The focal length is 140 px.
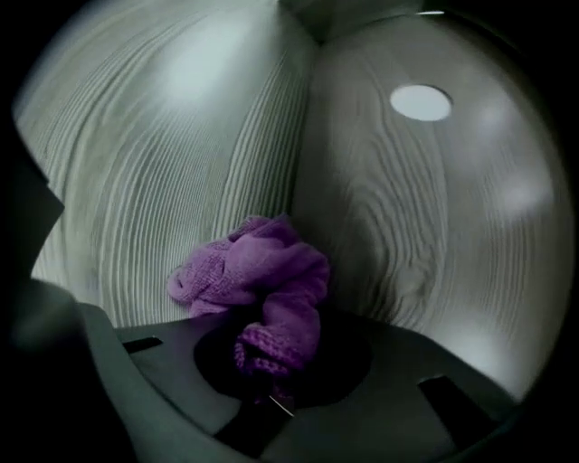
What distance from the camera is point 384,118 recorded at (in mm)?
76

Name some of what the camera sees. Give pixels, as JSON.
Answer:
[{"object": "adjoining panel", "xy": [407, 225]}, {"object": "bunched purple cloth", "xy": [258, 271]}, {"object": "small white round cap", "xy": [421, 101]}]
